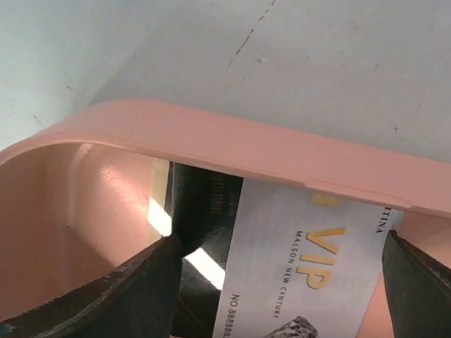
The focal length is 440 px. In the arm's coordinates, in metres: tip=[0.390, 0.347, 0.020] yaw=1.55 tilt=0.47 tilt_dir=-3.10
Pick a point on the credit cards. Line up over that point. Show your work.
Credit cards: at (298, 276)
Spot straight below the gripper: (281, 239)
Error right in the picture ≈ 0.006 m
Error up in the picture ≈ -0.016 m
Picture right, in the arm's axes = (cos(yaw), sin(yaw)) = (cos(1.55), sin(1.55)) = (0.021, 1.000)
Picture up, in the arm's axes = (-sin(yaw), cos(yaw)) = (-1.000, 0.021)
Move = error right × picture right + error up × picture up = 0.006 × (0.021, 1.000) + (-0.016) × (-1.000, 0.021) = (0.016, 0.006) m
Target = tip + move = (0.390, 0.347) + (0.016, 0.006) = (0.406, 0.353) m
Length of the move = √(0.016² + 0.006²) = 0.017 m
Lined up before the move (within 0.02 m)? 0.017 < 0.02, so yes
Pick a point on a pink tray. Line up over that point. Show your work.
Pink tray: at (339, 169)
Spot straight below the gripper: (281, 239)
Error right in the picture ≈ 0.016 m
Error up in the picture ≈ 0.039 m
Picture right, in the arm's axes = (cos(yaw), sin(yaw)) = (cos(1.55), sin(1.55)) = (0.021, 1.000)
Picture up, in the arm's axes = (-sin(yaw), cos(yaw)) = (-1.000, 0.021)
Move = error right × picture right + error up × picture up = 0.016 × (0.021, 1.000) + 0.039 × (-1.000, 0.021) = (-0.039, 0.017) m
Target = tip + move = (0.390, 0.347) + (-0.039, 0.017) = (0.351, 0.364) m
Length of the move = √((-0.039)² + 0.017²) = 0.043 m
Lined up before the move (within 0.02 m)? 0.043 ≥ 0.02, so no
